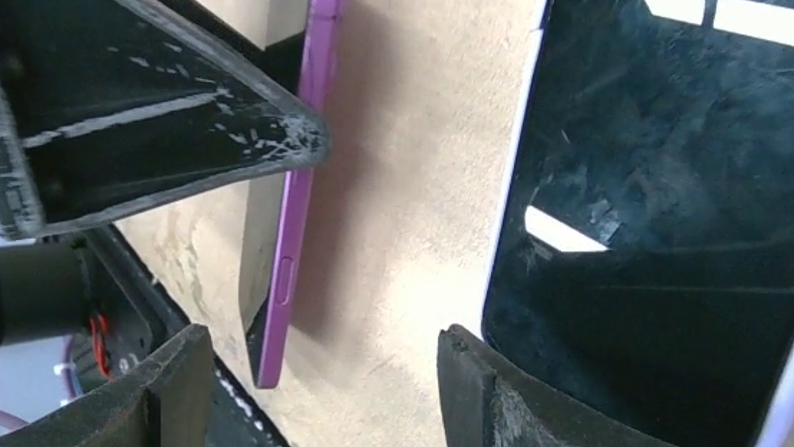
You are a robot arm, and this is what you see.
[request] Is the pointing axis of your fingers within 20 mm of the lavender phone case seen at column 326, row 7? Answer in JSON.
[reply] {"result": false}
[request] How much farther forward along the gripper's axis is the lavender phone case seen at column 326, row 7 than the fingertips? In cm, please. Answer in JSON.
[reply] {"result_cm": 7.4}
